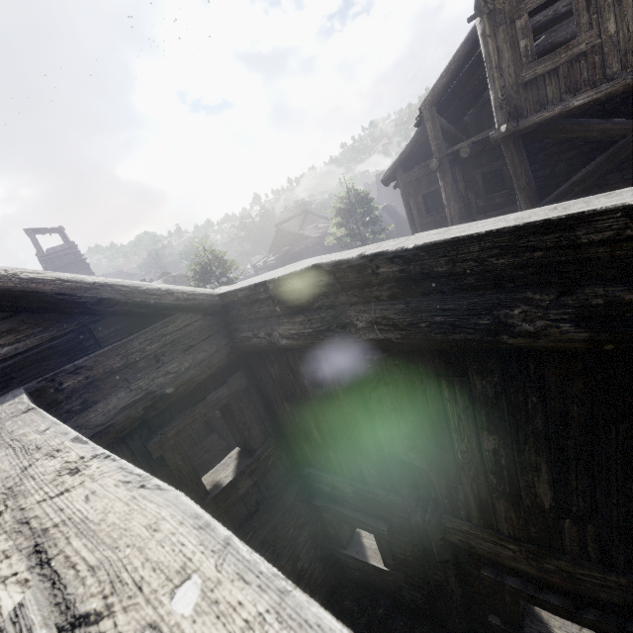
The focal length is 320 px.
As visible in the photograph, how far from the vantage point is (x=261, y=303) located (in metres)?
3.23

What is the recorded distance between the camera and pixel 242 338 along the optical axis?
367cm

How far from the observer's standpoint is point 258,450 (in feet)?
14.2

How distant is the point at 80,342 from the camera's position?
285 cm

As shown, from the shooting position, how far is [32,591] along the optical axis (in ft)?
1.83

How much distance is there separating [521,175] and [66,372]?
1047 centimetres

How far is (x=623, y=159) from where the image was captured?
752 cm

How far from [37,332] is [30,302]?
0.93ft

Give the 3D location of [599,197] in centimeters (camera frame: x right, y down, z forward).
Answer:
(146, -61, 163)

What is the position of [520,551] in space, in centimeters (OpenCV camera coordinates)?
(186, 214, 289)

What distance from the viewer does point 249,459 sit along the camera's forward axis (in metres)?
4.21

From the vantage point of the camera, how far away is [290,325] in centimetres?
304

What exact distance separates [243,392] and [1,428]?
9.25 ft

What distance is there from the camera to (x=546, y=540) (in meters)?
2.71

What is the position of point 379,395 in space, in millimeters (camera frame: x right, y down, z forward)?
(564, 706, 2840)

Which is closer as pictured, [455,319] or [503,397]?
[455,319]

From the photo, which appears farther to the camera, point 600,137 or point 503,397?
point 600,137

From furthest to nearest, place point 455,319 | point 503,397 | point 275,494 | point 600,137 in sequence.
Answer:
point 600,137, point 275,494, point 503,397, point 455,319

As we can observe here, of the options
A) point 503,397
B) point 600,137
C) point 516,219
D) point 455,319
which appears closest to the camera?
point 516,219

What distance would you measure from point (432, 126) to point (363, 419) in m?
10.6

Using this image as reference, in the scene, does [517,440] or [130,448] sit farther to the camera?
[130,448]

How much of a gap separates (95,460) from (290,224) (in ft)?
192

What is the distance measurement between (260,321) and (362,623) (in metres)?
5.35
